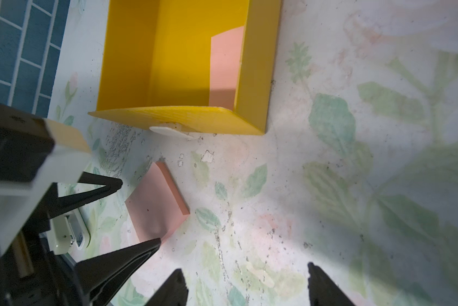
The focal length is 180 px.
Depth-wise, along the approach, the yellow plastic drawer at column 155, row 86 lies in front of the fingers by 21 centimetres.
To aim the arm at the yellow plastic drawer at column 155, row 86, jog it 12 centimetres left and 7 centimetres up.
